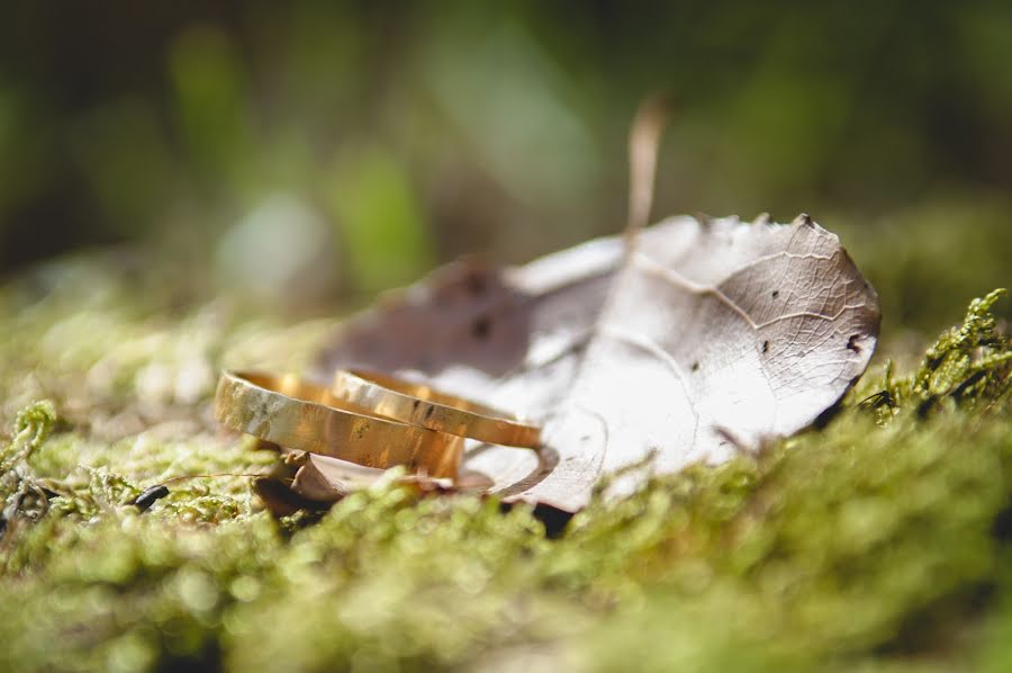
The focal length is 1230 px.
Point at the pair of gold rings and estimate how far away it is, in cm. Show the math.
Position in the image: (366, 420)
Edges: (215, 400), (539, 440)
Size in the image = √((539 - 215)² + (440 - 400)²) = 326 px
Physical size ≈ 2.8 cm
Distance from the camera = focal length · physical size / size in the image = 1230 · 2.8 / 326 = 10.6 cm
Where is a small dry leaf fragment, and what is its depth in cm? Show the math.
Position in the image: (635, 346)
Edges: (321, 377), (878, 323)
Size in the image = √((878 - 321)² + (377 - 323)²) = 560 px
Physical size ≈ 5.0 cm
Distance from the camera = focal length · physical size / size in the image = 1230 · 5.0 / 560 = 11.0 cm
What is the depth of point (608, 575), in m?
0.084
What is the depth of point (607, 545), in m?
0.086
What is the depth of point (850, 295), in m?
0.097
